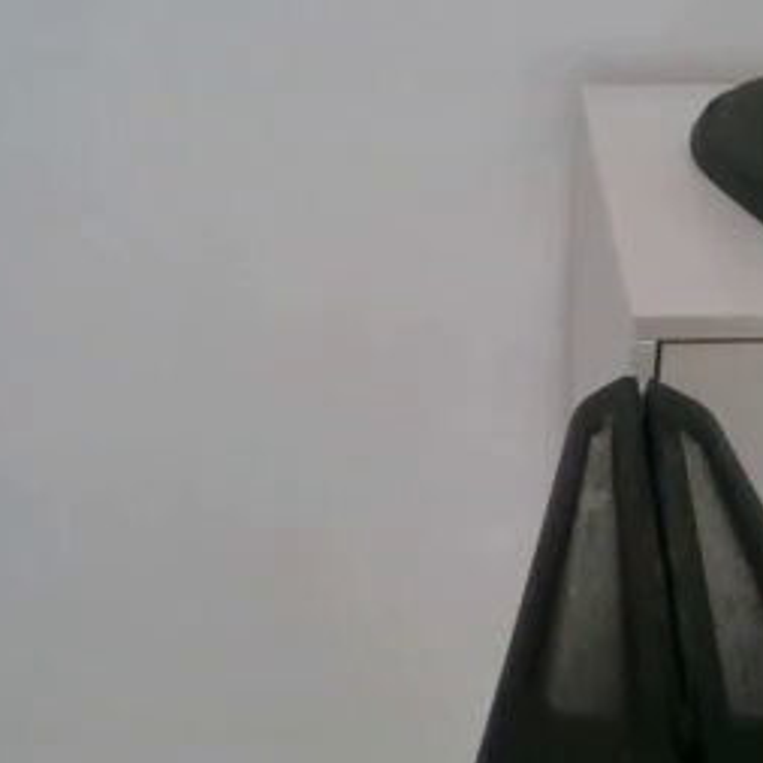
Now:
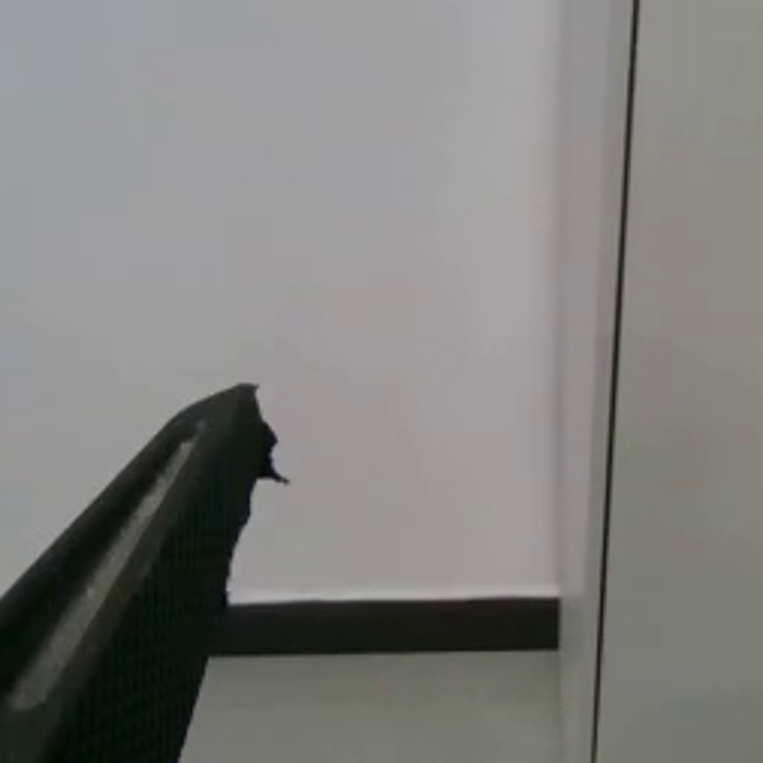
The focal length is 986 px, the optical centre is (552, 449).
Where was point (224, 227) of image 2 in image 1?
[225, 483]
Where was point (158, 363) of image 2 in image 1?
[158, 598]
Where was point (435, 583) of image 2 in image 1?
out of view
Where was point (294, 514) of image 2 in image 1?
[294, 723]
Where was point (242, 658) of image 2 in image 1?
out of view
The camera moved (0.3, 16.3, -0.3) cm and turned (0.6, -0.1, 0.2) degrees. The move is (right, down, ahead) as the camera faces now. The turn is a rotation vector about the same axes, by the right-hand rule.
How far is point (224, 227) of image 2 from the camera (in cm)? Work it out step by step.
In image 1: (225, 483)
Lens distortion: small
Without the rotation = (225, 483) rotated by (-0.6, 0.1, -0.2) degrees = (227, 494)
Disparity in y = 494 - 227 = 267 px
Pixels from centre = 494 - 449 = 45 px
Depth = (focal length · move down - pixels from centre · move ahead) / disparity = (986 · 16.3 - 45 · (-0.3)) / 267 = (16071.8 - (-13.5)) / 267 = 16085.3 / 267 = 60.2 cm
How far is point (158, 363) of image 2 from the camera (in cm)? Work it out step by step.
In image 1: (158, 598)
Lens distortion: small
Without the rotation = (158, 598) rotated by (-0.6, 0.1, -0.2) degrees = (160, 610)
Disparity in y = 610 - 363 = 247 px
Pixels from centre = 610 - 449 = 161 px
Depth = (focal length · move down - pixels from centre · move ahead) / disparity = (986 · 16.3 - 161 · (-0.3)) / 247 = (16071.8 - (-48.3)) / 247 = 16120.1 / 247 = 65.3 cm
